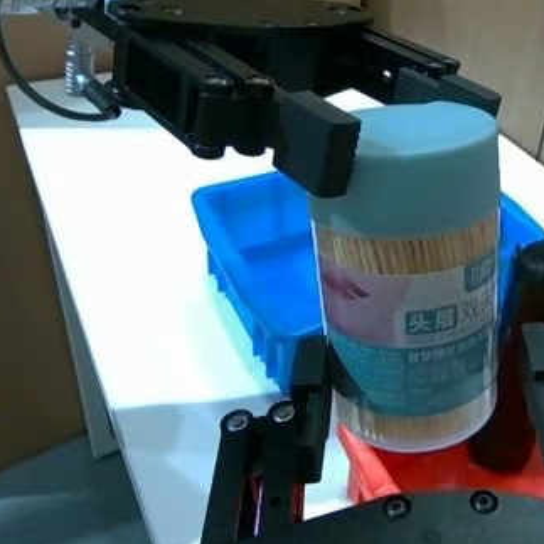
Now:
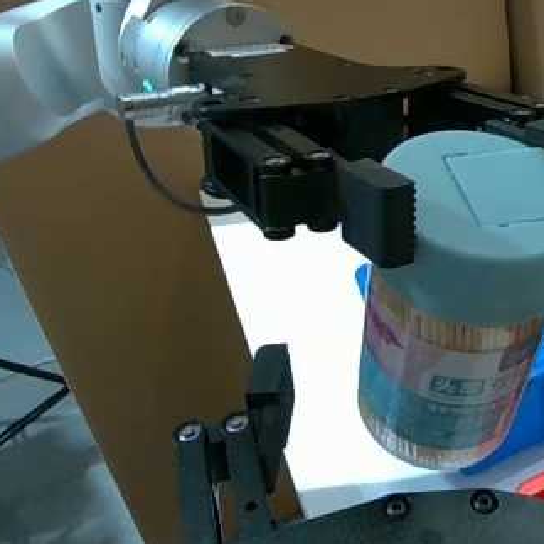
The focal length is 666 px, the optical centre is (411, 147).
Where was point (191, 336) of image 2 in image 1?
out of view
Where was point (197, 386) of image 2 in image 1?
out of view
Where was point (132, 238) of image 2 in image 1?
out of view
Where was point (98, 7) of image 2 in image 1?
out of view
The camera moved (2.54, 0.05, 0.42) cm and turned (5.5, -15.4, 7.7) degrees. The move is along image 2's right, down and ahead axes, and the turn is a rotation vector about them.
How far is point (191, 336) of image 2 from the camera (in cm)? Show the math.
In image 1: out of view, so can't triangulate
Depth by eye ≈ 91.0 cm
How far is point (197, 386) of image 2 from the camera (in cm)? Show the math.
In image 1: out of view, so can't triangulate
Depth by eye ≈ 94.3 cm
